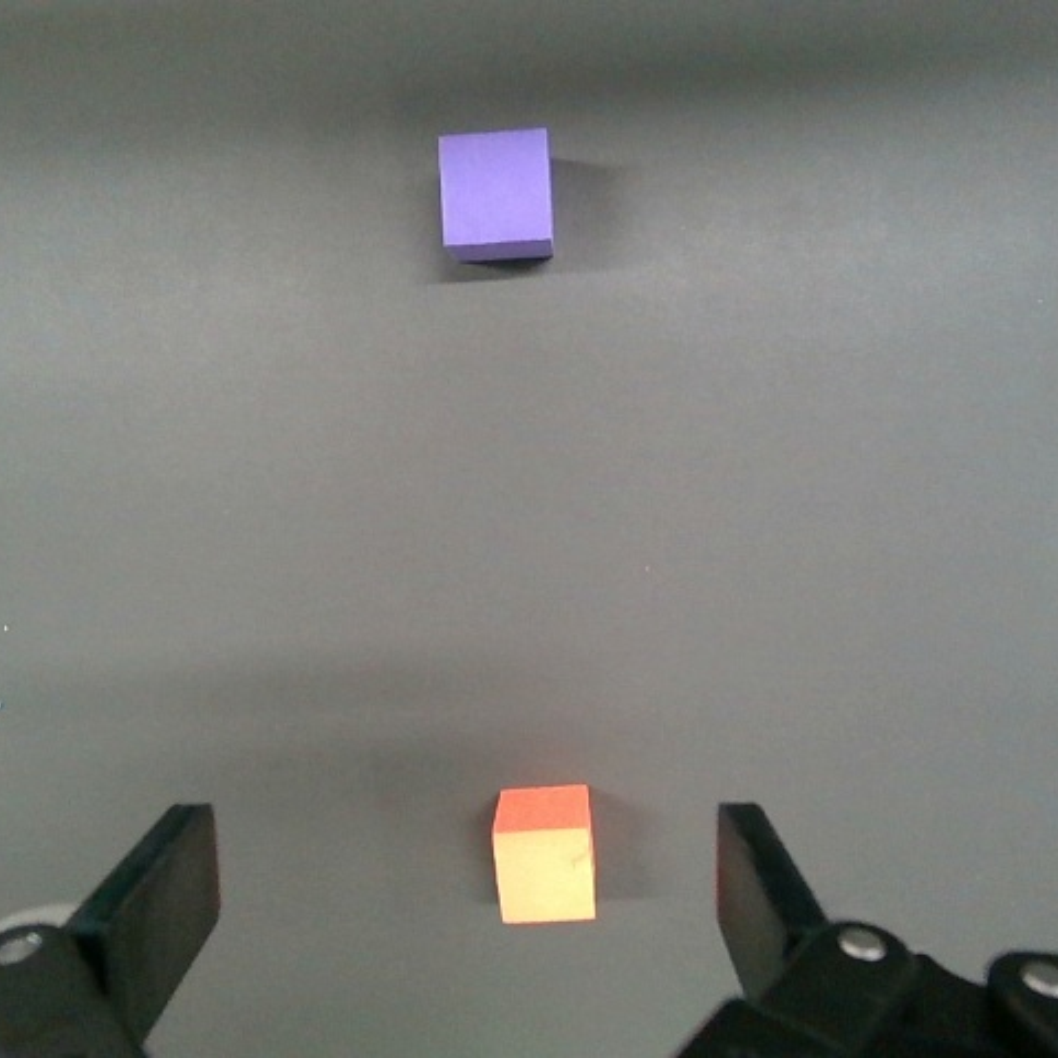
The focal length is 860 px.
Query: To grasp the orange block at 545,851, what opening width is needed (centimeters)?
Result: About 6.5 cm, judging by the image.
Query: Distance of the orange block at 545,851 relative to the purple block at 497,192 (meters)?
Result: That's roughly 0.396 m.
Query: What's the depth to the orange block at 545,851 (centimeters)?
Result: The orange block at 545,851 sits about 53.3 cm away.
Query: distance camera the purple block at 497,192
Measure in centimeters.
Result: About 47.9 cm from the camera.
